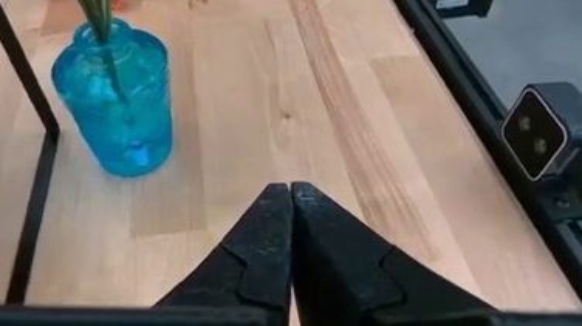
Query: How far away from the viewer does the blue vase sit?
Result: 0.290 meters
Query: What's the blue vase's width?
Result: 0.062 meters
